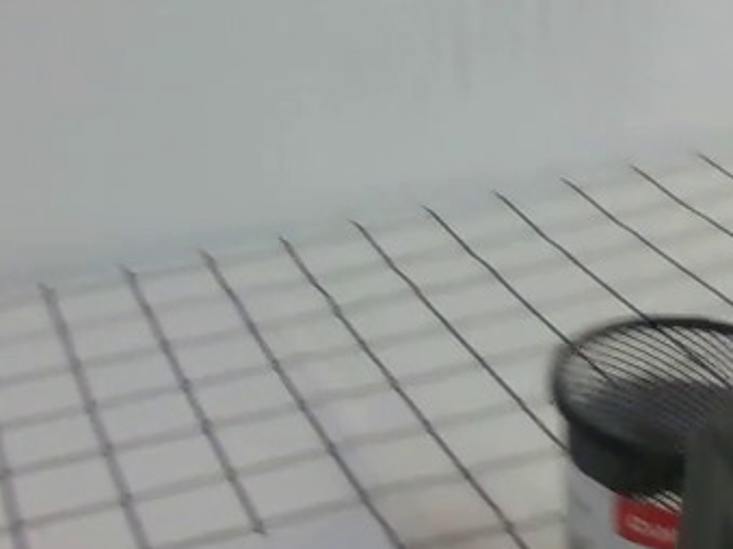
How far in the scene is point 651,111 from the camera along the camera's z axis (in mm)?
846

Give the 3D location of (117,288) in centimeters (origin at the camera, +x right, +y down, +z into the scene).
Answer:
(-14.1, 0.8, 73.5)

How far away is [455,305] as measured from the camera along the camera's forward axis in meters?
0.695

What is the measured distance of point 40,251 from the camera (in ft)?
2.437

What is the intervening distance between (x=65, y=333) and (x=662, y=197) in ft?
1.178

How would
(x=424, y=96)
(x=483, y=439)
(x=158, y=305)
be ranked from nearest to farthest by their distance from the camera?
1. (x=483, y=439)
2. (x=158, y=305)
3. (x=424, y=96)

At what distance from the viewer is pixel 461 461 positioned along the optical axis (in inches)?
22.74

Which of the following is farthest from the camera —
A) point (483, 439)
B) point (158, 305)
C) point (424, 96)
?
point (424, 96)

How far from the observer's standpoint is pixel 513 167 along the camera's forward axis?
828 millimetres

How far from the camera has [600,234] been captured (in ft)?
2.490

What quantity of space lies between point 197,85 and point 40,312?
154 millimetres

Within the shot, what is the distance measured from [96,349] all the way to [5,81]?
0.501 feet

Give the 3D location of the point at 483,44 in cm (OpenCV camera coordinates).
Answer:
(6.9, -13.7, 78.3)

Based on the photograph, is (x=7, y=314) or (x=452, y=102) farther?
(x=452, y=102)

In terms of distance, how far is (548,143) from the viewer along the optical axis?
2.723 ft

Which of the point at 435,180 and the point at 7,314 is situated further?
the point at 435,180

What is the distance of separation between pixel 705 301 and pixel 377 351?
0.561 ft

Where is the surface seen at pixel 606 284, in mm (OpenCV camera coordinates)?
(127, 5, 708)

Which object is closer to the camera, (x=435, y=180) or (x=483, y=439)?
(x=483, y=439)

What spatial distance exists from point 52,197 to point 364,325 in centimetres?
19.5

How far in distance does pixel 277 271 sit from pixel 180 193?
0.248 ft

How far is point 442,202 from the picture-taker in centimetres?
81.0

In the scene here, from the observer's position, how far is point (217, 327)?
0.689 metres
